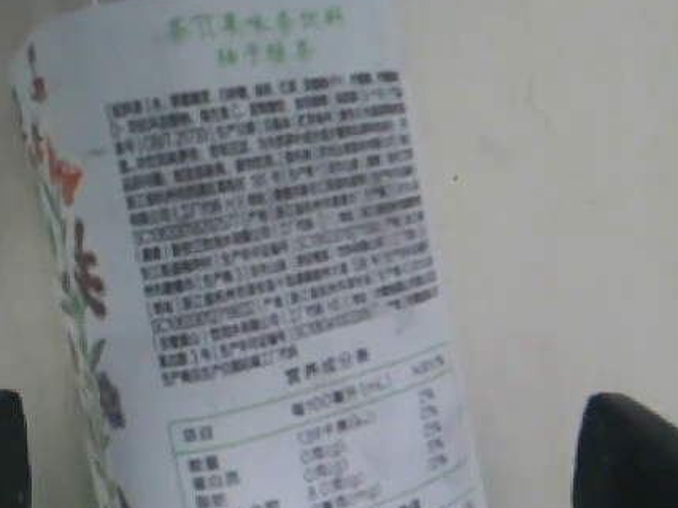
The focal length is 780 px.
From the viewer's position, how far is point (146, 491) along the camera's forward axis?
4.35 inches

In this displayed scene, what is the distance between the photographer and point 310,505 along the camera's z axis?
113 millimetres

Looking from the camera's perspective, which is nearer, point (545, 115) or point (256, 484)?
point (256, 484)

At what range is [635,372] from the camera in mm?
233

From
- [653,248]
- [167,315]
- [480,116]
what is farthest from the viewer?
[653,248]

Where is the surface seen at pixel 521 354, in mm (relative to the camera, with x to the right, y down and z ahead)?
(49, 27, 213)

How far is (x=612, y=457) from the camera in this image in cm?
11.1

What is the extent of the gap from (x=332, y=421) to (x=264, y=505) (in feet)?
0.049

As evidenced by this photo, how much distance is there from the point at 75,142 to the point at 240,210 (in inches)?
0.98

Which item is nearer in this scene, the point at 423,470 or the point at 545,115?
the point at 423,470

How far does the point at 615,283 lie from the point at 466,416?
0.370 ft

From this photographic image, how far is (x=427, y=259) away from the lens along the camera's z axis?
0.421ft

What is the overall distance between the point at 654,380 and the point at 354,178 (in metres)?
0.156

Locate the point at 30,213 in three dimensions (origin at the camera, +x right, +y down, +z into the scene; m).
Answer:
(-0.061, -0.008, 0.153)

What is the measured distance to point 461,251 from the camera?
20.4 centimetres

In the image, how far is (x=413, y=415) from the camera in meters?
0.123

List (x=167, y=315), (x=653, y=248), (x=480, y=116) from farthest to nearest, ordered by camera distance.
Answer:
1. (x=653, y=248)
2. (x=480, y=116)
3. (x=167, y=315)

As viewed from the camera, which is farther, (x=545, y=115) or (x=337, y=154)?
(x=545, y=115)

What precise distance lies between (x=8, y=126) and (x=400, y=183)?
0.264 ft

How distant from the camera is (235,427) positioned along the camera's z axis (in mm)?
109

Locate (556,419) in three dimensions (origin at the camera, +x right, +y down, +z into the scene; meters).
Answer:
(0.059, 0.045, 0.219)

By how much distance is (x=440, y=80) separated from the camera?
0.200m

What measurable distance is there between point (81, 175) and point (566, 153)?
151mm
